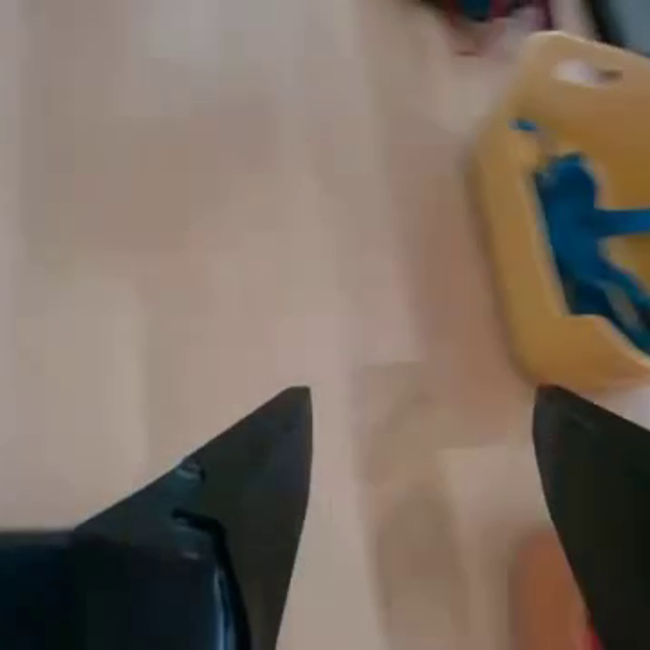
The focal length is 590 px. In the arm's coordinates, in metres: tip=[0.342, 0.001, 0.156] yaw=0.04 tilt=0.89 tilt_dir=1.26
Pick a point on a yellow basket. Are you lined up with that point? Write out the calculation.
Yellow basket: at (612, 107)
Spot straight below the gripper: (234, 523)
Gap right in the image ≈ 0.215 m
Gap up in the image ≈ 0.269 m
Image right, in the arm's axes = (cos(yaw), sin(yaw)) = (cos(0.04), sin(0.04)) = (0.999, 0.040)
Image up, in the arm's axes = (-sin(yaw), cos(yaw)) = (-0.040, 0.999)
Move = gap right * image right + gap up * image up = 0.215 * (0.999, 0.040) + 0.269 * (-0.040, 0.999) = (0.204, 0.277) m
New position = tip + move = (0.342, 0.001) + (0.204, 0.277) = (0.546, 0.278) m
Distance to move = sqrt(0.204^2 + 0.277^2) = 0.344 m
Lined up (within 0.02 m)? 0.344 >= 0.02, so no
